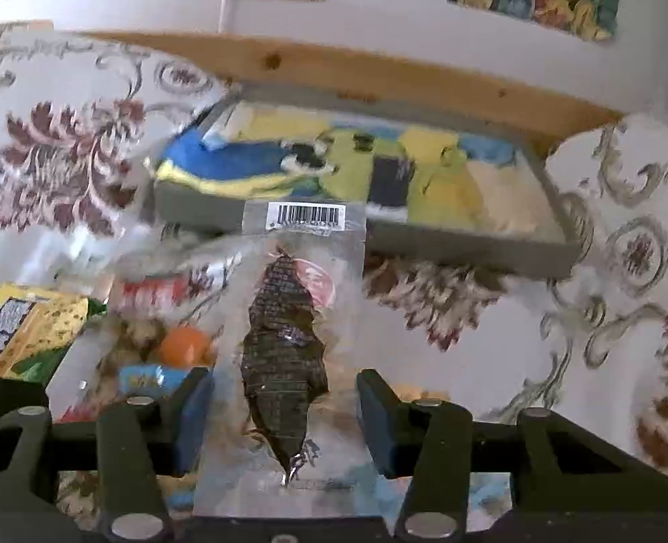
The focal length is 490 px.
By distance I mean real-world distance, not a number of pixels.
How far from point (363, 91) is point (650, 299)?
1.359 ft

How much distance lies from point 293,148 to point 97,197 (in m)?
0.222

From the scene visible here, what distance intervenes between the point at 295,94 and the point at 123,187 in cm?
26.2

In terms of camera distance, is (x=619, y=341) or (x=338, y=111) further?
(x=338, y=111)

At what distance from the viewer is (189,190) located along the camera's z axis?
385mm

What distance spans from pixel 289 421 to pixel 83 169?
0.379 metres

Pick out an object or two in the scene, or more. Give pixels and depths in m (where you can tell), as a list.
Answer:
- wooden rail (347, 68): 0.584 m
- clear snack packet (290, 336)

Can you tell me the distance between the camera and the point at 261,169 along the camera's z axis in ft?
1.617

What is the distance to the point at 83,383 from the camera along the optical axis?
29.2 centimetres

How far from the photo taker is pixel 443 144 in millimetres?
574

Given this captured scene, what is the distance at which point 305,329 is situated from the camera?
0.518 ft

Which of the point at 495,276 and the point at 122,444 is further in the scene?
the point at 495,276

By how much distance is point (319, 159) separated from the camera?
524mm

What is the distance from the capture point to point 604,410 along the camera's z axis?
279 millimetres

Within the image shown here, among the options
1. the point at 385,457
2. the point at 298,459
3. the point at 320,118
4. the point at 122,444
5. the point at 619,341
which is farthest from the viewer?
the point at 320,118

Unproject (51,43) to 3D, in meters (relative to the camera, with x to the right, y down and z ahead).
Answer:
(-0.324, -0.267, 0.472)

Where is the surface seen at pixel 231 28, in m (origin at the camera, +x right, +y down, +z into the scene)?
(-0.140, -0.345, 0.642)

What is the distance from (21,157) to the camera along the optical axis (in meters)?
0.383
